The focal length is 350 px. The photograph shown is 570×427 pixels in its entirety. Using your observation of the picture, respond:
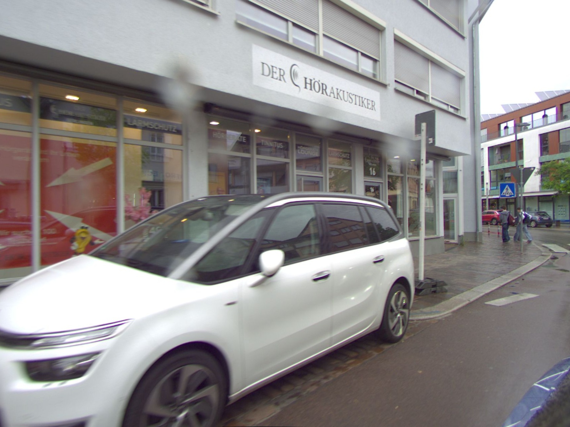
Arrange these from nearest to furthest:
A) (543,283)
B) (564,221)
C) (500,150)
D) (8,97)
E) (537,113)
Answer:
(8,97)
(543,283)
(564,221)
(537,113)
(500,150)

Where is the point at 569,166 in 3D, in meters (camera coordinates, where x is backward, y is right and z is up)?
(-31.75, 24.05, 3.84)

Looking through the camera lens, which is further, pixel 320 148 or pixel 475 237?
pixel 475 237

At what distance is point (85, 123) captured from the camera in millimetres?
5148

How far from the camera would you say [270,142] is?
7.66 m

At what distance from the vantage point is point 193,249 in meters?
3.94

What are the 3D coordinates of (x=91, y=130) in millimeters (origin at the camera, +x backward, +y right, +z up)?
(-6002, -3409, 1409)

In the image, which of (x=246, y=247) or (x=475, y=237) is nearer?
(x=246, y=247)

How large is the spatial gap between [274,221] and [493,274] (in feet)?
25.4

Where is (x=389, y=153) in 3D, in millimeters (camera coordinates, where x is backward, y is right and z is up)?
(-12209, 3519, 1966)

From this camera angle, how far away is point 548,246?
15722 millimetres

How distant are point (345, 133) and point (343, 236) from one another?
5453 mm

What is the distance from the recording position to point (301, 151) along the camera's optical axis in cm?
839

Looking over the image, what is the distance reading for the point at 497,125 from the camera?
4632 cm

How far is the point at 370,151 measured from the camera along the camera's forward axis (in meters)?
11.7

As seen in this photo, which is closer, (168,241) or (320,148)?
(168,241)

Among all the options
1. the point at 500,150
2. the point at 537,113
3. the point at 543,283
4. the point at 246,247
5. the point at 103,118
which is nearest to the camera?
the point at 246,247

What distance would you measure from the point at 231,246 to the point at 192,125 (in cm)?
309

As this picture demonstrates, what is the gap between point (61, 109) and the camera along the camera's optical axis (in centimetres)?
491

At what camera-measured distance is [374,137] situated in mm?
9814

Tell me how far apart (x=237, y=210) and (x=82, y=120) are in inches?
143

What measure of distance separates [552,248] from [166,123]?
16.5 metres

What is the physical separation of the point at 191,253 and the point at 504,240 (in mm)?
19622
